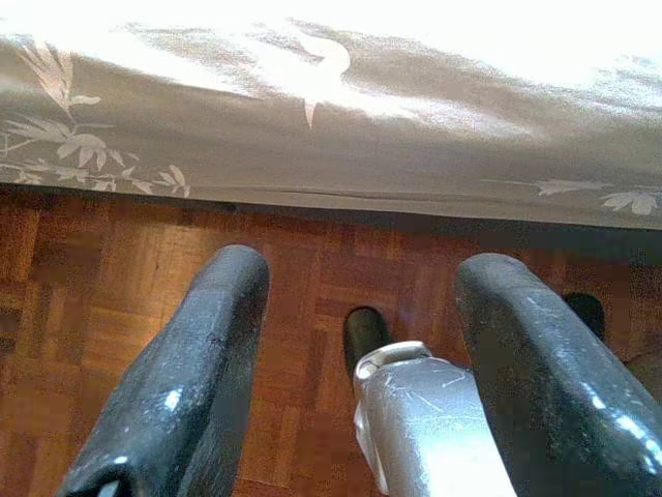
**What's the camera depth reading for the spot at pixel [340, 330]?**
Roughly 26.3 inches

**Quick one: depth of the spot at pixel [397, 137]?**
Roughly 10.8 inches

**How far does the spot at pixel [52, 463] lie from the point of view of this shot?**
Roughly 26.8 inches

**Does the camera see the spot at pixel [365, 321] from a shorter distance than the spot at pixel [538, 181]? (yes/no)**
No

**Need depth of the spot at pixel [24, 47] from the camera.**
Roughly 10.9 inches

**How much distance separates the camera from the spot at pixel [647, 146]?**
Roughly 9.9 inches

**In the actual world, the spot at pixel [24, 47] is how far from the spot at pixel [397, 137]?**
Roughly 10.3 inches

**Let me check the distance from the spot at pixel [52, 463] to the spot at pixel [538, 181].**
Roughly 32.9 inches

